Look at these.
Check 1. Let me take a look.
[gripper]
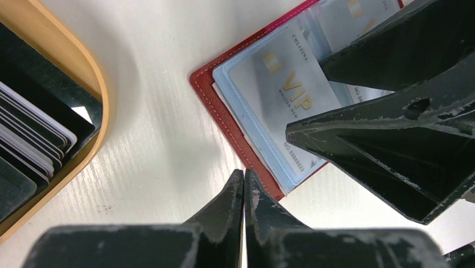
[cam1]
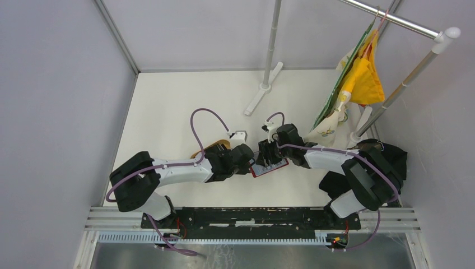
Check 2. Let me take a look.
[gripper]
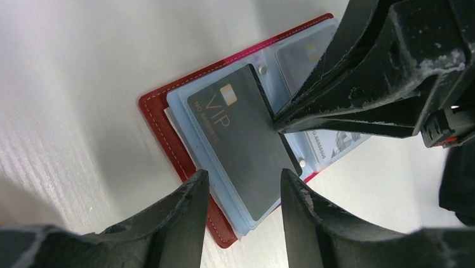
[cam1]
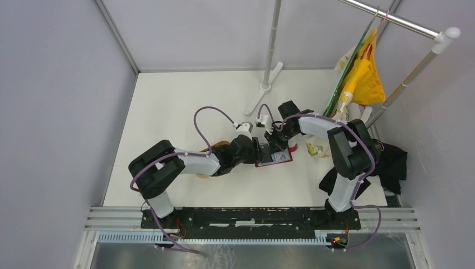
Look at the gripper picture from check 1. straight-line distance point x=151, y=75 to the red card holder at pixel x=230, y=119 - 5.3 cm
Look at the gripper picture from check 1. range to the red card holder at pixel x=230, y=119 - 17.3 cm
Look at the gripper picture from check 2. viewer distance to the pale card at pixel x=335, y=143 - 20.1 cm
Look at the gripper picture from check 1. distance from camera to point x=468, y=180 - 8.9 cm
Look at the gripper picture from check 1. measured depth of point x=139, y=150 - 16.4 cm
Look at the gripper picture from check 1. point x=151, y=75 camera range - 15.9 cm
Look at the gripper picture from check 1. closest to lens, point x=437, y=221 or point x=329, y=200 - point x=329, y=200
